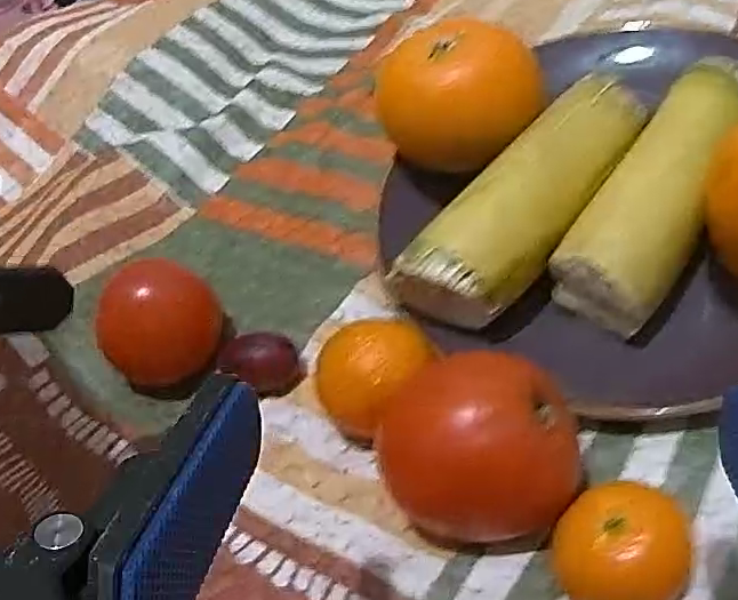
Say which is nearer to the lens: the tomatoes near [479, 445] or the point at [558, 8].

the tomatoes near [479, 445]

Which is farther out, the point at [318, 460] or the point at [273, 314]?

the point at [273, 314]

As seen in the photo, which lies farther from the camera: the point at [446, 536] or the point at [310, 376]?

the point at [310, 376]

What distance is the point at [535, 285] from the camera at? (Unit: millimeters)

231 mm

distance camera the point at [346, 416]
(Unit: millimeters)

199 mm

